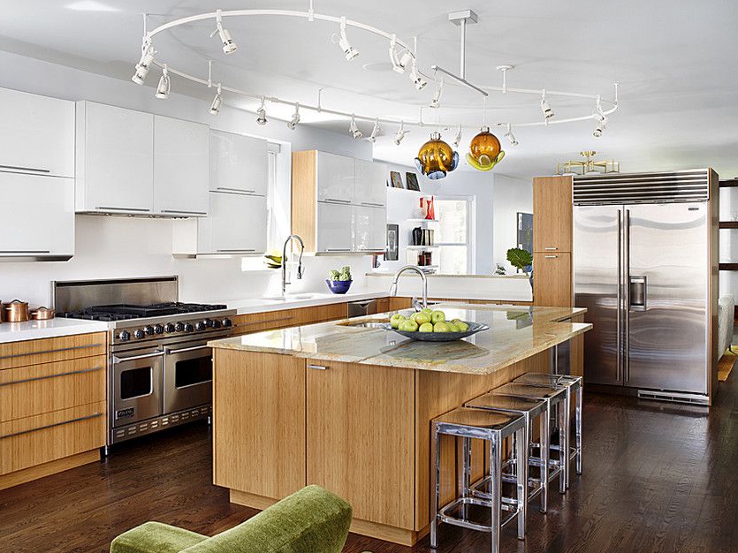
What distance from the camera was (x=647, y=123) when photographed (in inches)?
287

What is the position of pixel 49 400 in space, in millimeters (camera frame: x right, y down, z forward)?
(-1858, 723, 4197)

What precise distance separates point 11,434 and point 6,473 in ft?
0.70

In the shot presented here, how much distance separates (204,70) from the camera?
5115 millimetres

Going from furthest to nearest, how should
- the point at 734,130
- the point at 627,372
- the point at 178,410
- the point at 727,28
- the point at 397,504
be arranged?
1. the point at 734,130
2. the point at 627,372
3. the point at 178,410
4. the point at 727,28
5. the point at 397,504

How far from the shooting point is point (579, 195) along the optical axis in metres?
6.63

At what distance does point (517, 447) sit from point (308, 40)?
2.64 meters

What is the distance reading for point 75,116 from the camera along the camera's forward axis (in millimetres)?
4645

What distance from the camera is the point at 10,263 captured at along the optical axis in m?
4.63

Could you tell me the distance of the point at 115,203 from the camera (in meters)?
4.87

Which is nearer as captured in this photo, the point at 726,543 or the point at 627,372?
the point at 726,543

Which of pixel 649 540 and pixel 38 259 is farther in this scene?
pixel 38 259

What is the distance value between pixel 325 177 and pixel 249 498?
12.7 ft

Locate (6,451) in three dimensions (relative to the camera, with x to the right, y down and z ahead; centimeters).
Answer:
(-199, 97, 396)

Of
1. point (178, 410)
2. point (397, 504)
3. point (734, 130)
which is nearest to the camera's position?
point (397, 504)

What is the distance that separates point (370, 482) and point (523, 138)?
223 inches

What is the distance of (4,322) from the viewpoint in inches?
175

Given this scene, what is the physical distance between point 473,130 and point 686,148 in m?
3.39

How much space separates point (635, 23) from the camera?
4082 millimetres

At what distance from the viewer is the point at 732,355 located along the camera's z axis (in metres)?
8.93

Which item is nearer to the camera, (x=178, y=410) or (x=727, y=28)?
(x=727, y=28)

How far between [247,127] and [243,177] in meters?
0.71

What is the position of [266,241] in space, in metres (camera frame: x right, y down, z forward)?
(-0.91, -0.31, 6.46)
